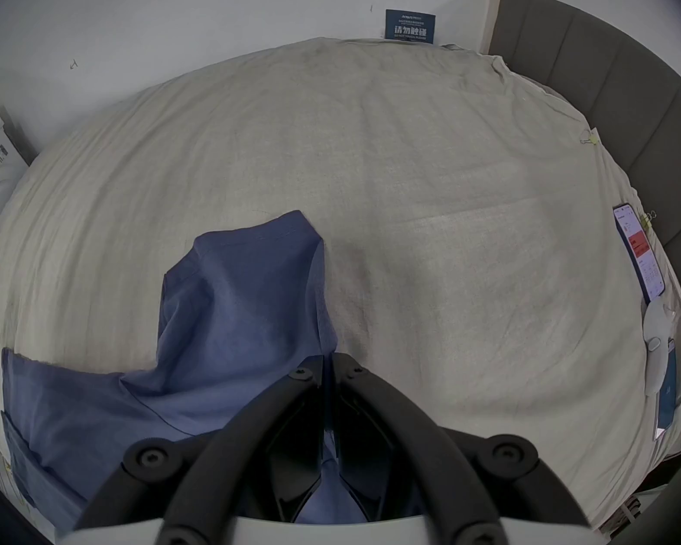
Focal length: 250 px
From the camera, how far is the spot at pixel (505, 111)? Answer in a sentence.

I'd say 30.4 centimetres.

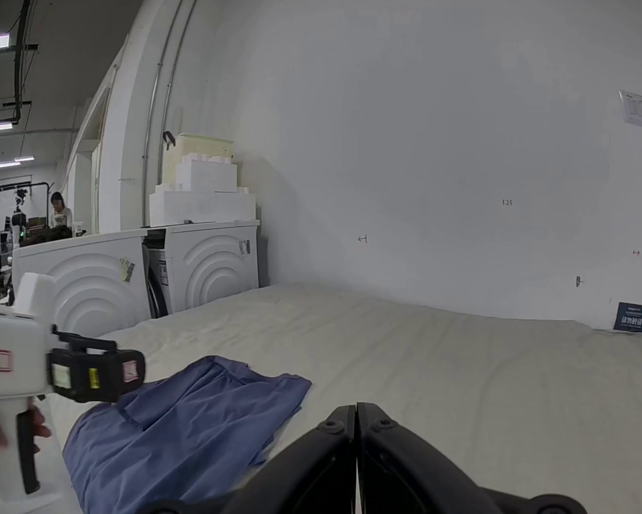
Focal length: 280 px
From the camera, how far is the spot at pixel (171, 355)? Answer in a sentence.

I'd say 64.6 centimetres.

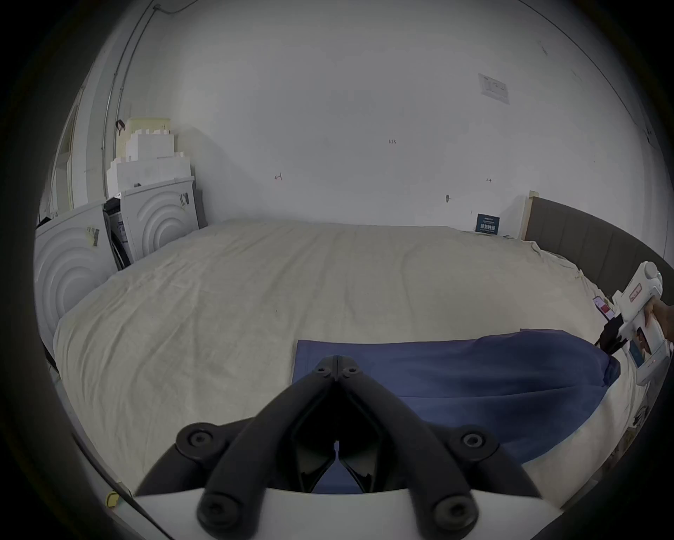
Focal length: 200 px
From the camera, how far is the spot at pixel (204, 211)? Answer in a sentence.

I'd say 120.7 centimetres.

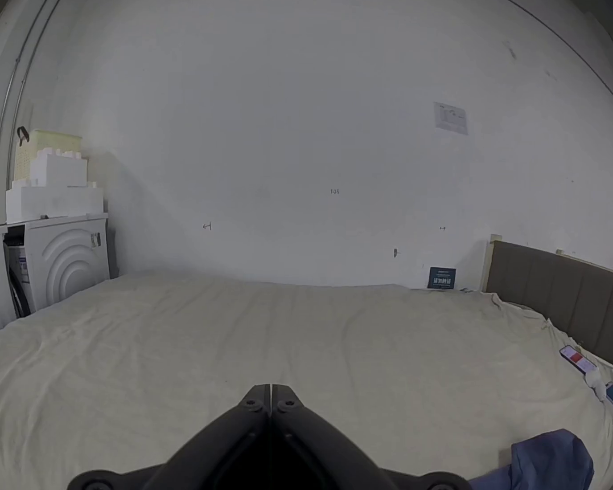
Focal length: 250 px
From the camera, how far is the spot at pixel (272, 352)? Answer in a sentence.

I'd say 55.5 centimetres.

